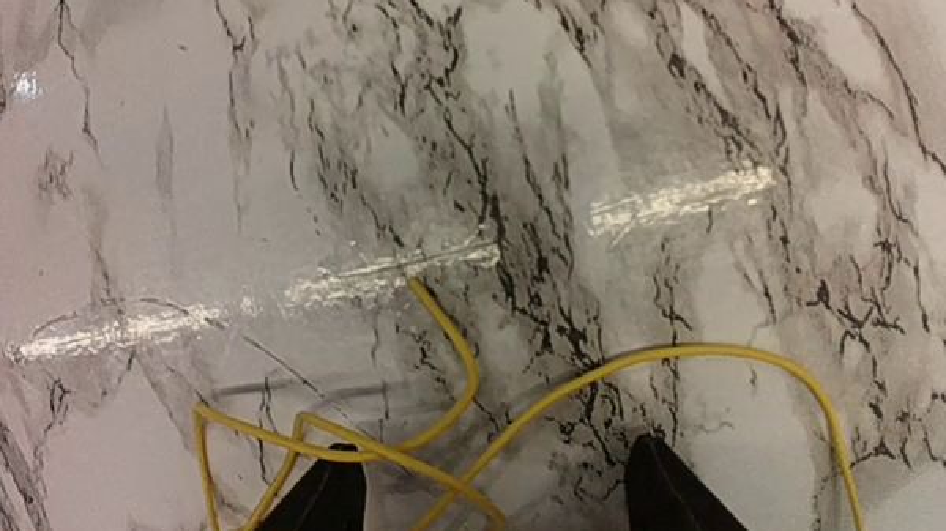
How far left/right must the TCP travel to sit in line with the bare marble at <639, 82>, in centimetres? right: 2.7
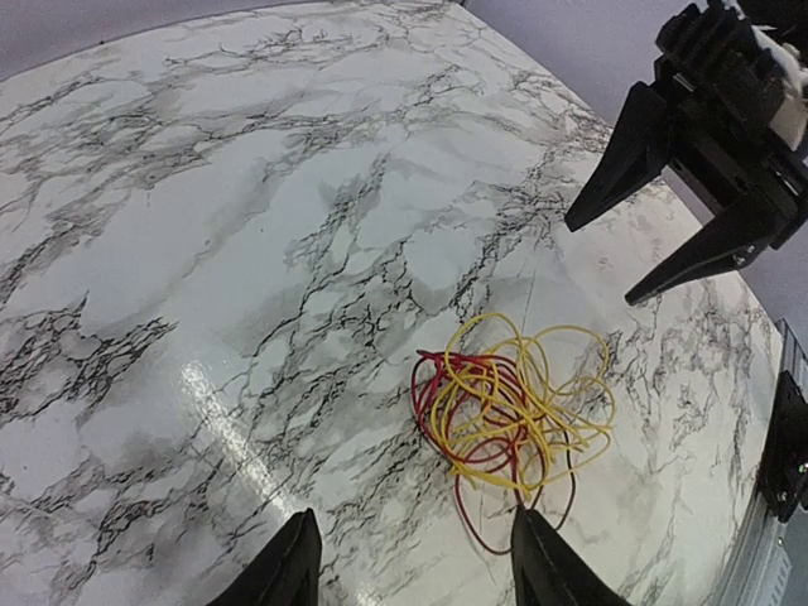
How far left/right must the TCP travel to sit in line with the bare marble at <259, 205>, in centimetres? left: 9.7
